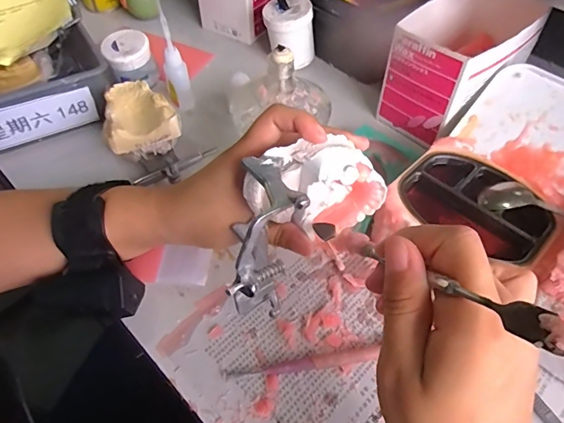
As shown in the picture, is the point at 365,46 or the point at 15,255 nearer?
the point at 15,255

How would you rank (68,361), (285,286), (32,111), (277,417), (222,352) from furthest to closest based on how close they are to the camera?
1. (68,361)
2. (32,111)
3. (285,286)
4. (222,352)
5. (277,417)

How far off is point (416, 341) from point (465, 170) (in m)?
0.232

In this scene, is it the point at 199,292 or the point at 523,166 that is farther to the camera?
the point at 523,166

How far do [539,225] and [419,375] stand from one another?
21.6 centimetres

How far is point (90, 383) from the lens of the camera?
64.3cm

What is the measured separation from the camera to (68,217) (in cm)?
30.8

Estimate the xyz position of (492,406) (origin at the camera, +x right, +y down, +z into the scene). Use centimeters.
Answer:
(7.5, 6.9, 14.8)

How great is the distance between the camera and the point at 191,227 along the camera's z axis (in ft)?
0.967

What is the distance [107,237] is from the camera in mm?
312

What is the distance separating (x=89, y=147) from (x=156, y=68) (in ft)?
0.386

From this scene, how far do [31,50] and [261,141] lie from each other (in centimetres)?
33.5

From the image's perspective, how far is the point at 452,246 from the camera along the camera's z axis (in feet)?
0.550

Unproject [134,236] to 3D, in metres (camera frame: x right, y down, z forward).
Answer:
(-0.106, 0.018, 0.308)

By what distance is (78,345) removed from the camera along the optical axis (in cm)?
65.6

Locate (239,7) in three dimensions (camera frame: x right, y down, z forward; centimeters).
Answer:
(-5.3, -25.5, 54.1)

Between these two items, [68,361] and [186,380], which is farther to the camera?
[68,361]

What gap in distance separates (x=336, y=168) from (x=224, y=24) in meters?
0.391

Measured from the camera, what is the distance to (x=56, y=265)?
325 mm

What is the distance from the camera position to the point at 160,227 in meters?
0.302

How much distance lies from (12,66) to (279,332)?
40.5cm

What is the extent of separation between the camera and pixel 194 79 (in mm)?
530

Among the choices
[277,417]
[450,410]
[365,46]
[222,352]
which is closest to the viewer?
[450,410]
